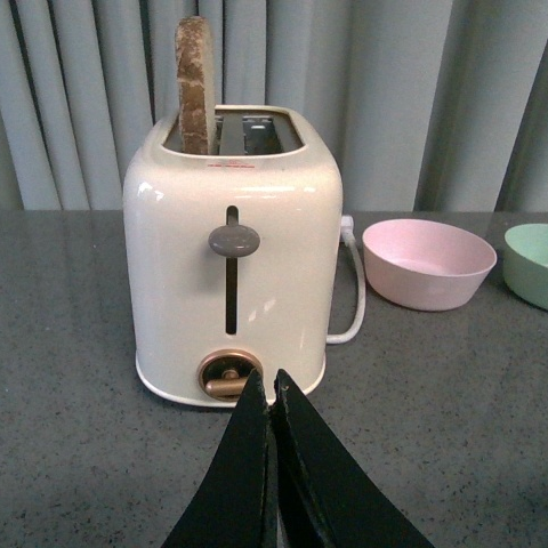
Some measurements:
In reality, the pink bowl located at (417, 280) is 10.9 centimeters wide.
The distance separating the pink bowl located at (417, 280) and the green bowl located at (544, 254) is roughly 19.5 centimeters.
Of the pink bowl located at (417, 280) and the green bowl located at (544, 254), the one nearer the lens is the pink bowl.
